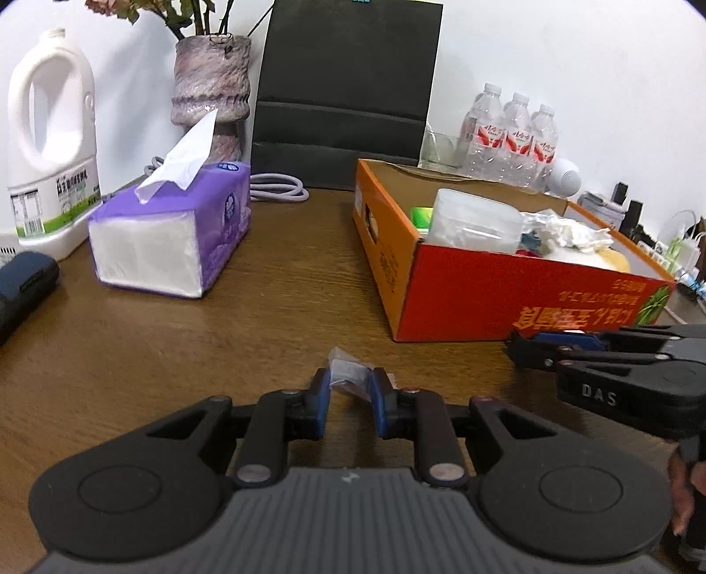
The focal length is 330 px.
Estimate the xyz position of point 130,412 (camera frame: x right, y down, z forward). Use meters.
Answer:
(-0.116, 0.061, 0.138)

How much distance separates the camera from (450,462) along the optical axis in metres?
0.06

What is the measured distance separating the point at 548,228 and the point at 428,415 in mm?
280

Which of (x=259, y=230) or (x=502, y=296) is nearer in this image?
(x=502, y=296)

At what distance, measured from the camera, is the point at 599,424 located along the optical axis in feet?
0.54

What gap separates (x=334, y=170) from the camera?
1.566 feet

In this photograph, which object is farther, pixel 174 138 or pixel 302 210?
pixel 174 138

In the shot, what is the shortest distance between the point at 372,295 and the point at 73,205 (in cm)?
31.3

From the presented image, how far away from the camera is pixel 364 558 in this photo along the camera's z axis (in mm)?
38

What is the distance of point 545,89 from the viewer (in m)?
0.49

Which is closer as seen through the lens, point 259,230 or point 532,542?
point 532,542

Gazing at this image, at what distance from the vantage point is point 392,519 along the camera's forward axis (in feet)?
0.15

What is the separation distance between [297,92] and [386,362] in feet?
1.34

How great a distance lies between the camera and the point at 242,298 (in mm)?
233

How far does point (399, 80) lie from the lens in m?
0.41

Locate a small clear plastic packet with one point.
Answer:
[345, 368]

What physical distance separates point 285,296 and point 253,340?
0.169 ft

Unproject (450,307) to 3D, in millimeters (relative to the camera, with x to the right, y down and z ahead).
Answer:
(61, 7, 196)
